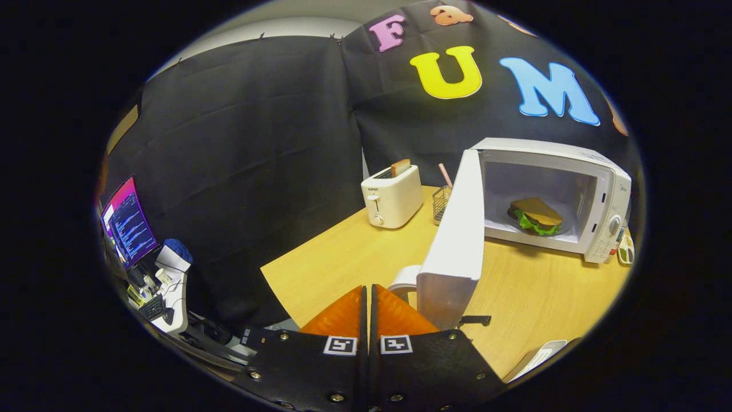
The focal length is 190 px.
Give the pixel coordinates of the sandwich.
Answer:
(536, 216)

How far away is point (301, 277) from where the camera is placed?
0.450m

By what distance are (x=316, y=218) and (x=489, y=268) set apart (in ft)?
2.778

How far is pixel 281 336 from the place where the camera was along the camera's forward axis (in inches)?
2.42

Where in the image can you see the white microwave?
(572, 171)

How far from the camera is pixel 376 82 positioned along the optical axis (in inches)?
30.08

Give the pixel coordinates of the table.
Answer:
(343, 257)

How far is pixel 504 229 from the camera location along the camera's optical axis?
0.352 metres

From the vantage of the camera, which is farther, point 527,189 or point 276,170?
point 276,170

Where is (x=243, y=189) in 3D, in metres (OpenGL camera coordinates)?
(-0.557, 0.122, -0.679)

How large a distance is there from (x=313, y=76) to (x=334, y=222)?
0.968 meters

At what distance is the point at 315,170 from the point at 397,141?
0.452 meters

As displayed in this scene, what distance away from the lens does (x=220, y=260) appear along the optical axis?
0.647 meters

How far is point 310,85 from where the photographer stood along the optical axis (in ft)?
2.359

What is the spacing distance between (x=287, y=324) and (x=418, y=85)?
1746mm

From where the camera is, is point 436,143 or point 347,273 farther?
point 436,143

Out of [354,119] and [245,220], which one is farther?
[354,119]

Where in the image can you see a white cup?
[405,280]

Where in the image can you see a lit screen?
[128,224]

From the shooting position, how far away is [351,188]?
106.8 cm

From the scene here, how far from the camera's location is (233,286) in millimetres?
699

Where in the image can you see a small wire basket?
(441, 202)

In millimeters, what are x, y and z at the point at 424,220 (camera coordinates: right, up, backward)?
(174, -27, -599)
